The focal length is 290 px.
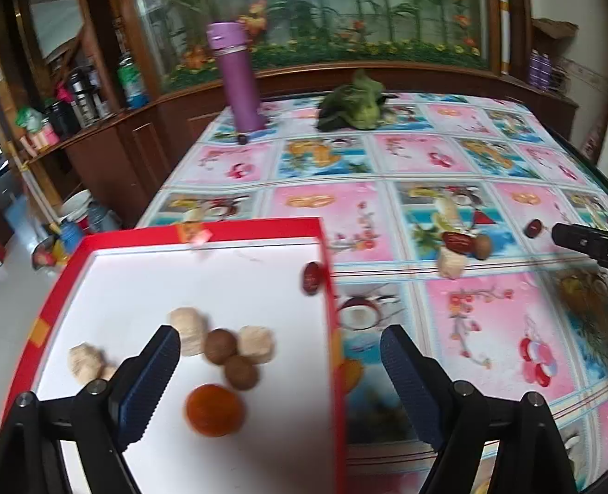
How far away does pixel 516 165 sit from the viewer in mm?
349

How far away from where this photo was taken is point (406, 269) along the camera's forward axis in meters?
0.235

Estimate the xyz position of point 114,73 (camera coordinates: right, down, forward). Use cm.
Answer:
(-96.0, -92.3, 103.5)

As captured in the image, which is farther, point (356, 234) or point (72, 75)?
point (72, 75)

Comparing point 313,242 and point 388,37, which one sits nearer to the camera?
point 313,242

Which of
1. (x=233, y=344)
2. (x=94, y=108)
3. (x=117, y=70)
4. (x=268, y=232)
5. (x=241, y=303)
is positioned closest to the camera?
(x=233, y=344)

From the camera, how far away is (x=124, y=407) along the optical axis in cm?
5.7

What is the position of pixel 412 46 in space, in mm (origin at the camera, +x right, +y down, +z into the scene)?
(557, -978, 1069)

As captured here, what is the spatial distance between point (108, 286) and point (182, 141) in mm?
1332

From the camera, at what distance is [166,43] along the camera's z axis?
102.4 cm

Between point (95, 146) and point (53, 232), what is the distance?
966 mm

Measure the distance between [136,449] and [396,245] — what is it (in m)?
0.269

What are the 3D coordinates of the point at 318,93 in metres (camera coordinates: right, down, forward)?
(0.044, -0.383, 0.641)

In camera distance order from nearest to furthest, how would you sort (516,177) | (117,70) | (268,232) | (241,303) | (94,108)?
(241,303) → (268,232) → (516,177) → (117,70) → (94,108)

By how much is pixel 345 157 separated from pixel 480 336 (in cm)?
29.4

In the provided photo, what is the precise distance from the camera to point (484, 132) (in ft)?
1.433

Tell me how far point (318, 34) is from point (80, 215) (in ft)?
5.324

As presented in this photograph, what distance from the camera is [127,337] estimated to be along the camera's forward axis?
193 mm

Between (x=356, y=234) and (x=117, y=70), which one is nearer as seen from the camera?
(x=356, y=234)

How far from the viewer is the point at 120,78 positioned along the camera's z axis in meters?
1.016

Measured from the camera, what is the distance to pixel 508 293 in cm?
20.1

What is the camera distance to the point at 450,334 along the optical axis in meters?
0.186

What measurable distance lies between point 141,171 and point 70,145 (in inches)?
19.09
